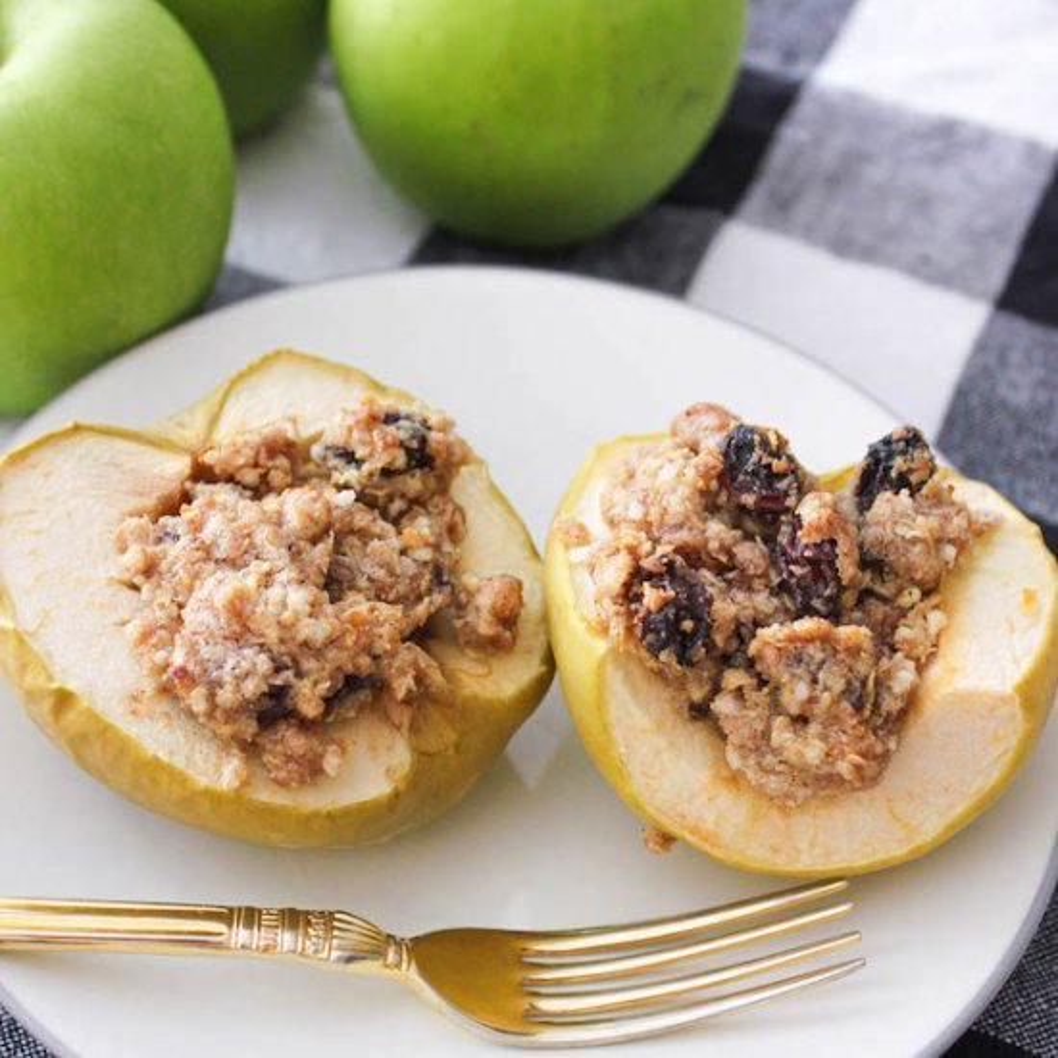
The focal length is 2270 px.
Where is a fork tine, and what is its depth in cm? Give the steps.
Location: (680, 1016)
Edges: (506, 1039), (864, 962)
Span in the image = sqrt((864 - 506)^2 + (1039 - 962)^2) = 366 px
Physical span: about 5.1 cm
Depth = focal length * physical span / span in the image = 2270 * 5.1 / 366 = 31.6 cm
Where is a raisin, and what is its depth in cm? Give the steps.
Location: (678, 616)
Edges: (674, 560), (680, 664)
Span in the image = sqrt((680 - 674)^2 + (664 - 560)^2) = 104 px
Physical span: about 1.5 cm
Depth = focal length * physical span / span in the image = 2270 * 1.5 / 104 = 32.7 cm
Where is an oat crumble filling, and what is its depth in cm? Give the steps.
Location: (310, 581)
Edges: (176, 697), (468, 451)
Span in the image = sqrt((468 - 176)^2 + (697 - 451)^2) = 382 px
Physical span: about 5.6 cm
Depth = focal length * physical span / span in the image = 2270 * 5.6 / 382 = 33.3 cm
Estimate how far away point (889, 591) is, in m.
0.336
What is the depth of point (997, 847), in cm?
33.4
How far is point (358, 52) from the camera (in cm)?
42.4
